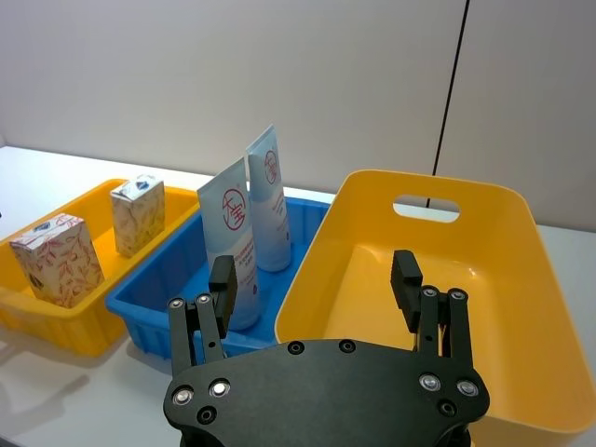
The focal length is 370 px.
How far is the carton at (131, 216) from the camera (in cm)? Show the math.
Physical size ≈ 6.3 cm
Opposite edges: (113, 219), (164, 213)
Apparent size = sqrt((164 - 113)^2 + (219 - 213)^2) = 51 px
Distance = focal length * physical size / apparent size = 370 * 6.3 / 51 = 45.7 cm
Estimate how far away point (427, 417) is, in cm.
10.0
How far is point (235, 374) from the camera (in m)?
0.12
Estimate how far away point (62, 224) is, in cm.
35.8
